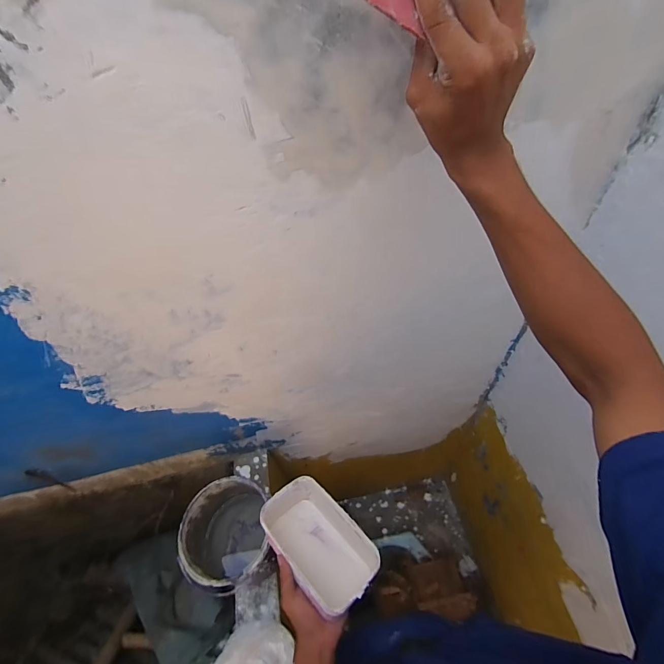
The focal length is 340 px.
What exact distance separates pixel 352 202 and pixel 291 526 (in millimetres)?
539

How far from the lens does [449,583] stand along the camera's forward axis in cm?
131.5

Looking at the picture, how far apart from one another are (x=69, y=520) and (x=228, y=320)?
51.38 inches

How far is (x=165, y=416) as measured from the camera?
2.415 feet

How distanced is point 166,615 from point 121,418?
65.7cm

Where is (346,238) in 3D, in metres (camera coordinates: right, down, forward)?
(0.020, -0.126, 0.460)

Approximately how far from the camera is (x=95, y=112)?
0.306 metres

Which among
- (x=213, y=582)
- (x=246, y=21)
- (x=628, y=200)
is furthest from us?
(x=213, y=582)

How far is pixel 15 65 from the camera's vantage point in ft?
0.887

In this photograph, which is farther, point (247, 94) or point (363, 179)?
point (363, 179)

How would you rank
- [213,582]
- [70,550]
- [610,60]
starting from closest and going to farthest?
[610,60] → [213,582] → [70,550]

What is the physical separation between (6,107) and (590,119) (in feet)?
1.931

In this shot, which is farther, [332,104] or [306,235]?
[306,235]

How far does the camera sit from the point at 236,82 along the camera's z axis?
0.307 metres

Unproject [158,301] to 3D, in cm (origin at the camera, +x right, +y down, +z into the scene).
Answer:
(-24.8, -4.3, 48.8)

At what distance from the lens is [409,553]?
1395mm

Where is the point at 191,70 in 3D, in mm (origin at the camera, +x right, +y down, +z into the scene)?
(-122, -227, 296)

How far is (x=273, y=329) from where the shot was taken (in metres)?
0.566

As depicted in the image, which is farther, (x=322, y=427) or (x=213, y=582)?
(x=322, y=427)

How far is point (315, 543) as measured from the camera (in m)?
0.577

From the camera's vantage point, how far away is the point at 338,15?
0.285 m

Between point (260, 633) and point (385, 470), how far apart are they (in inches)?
38.12

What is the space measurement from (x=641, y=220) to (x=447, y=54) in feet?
1.286
